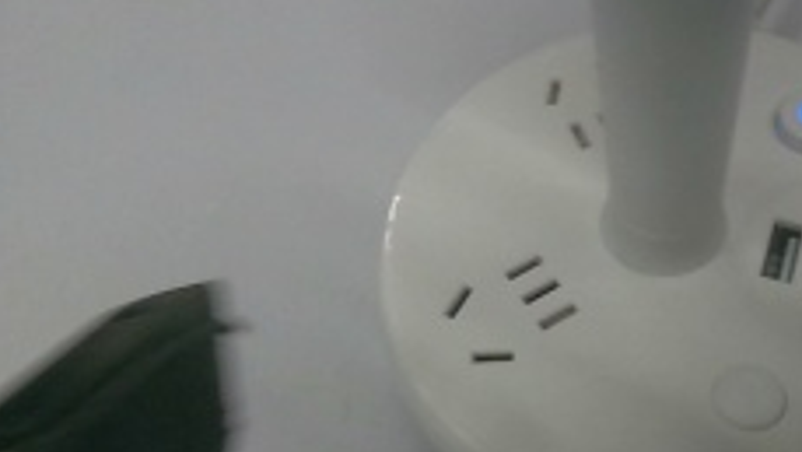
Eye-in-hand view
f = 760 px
- What's the range from the camera to the round white button at (754, 394) in centimetres?
- 13.1 cm
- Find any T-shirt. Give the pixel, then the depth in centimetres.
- Not in this picture
